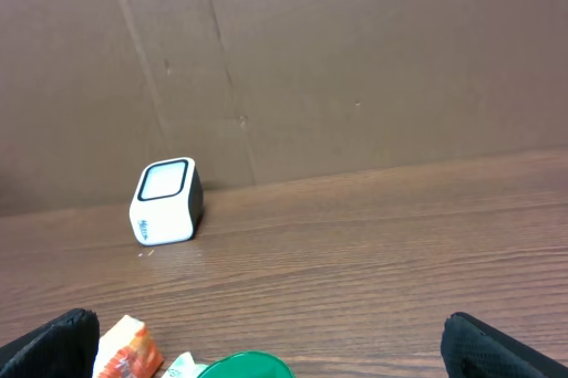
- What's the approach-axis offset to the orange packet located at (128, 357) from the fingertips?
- 13.7 cm.
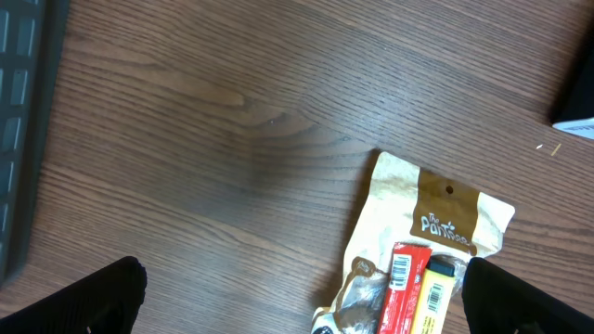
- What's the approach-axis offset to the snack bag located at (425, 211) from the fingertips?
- 14.7 cm.
